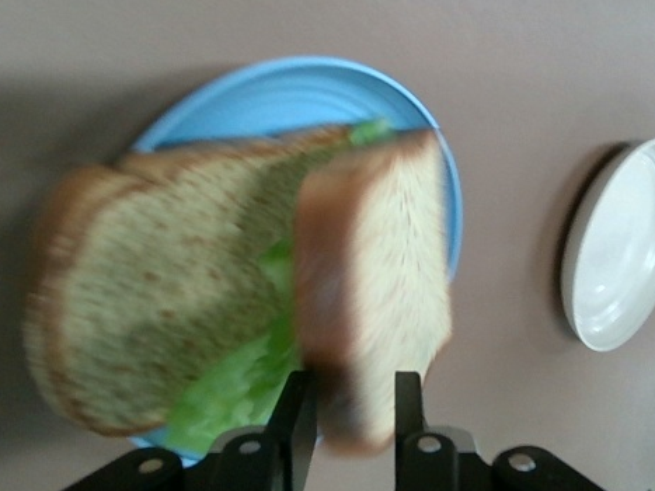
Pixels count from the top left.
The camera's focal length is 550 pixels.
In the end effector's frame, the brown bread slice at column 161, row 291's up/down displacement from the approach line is 1 in up.
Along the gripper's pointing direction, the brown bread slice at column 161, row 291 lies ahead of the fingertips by 1 in.
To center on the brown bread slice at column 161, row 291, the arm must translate left.
